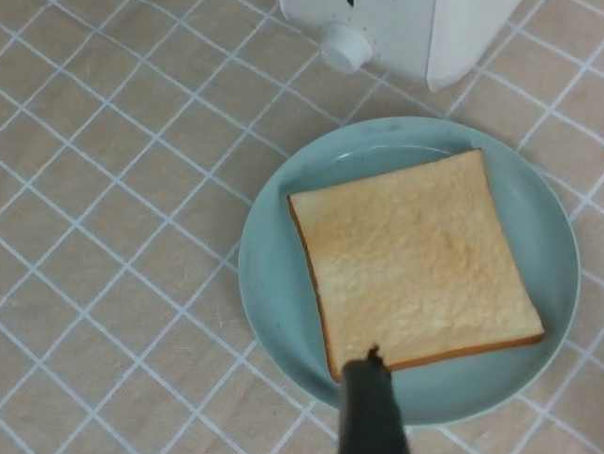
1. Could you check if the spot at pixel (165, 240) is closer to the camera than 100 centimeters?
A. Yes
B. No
A. Yes
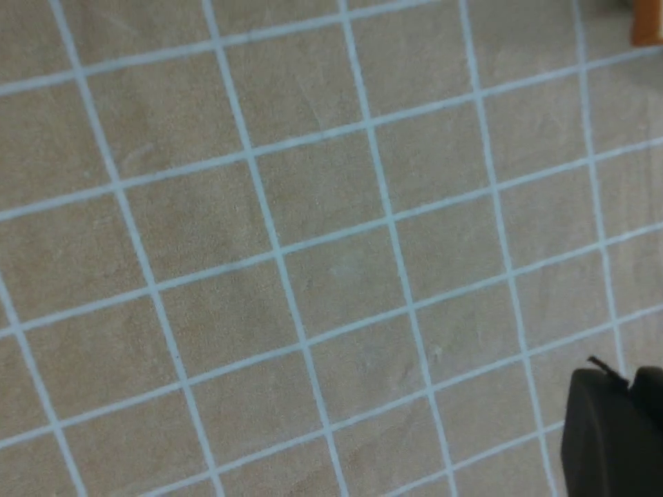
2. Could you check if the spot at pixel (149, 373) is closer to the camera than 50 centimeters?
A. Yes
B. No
A. Yes
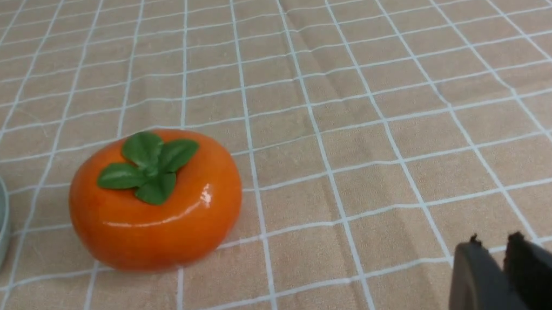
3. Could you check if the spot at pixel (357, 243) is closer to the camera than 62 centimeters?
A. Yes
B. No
A. Yes
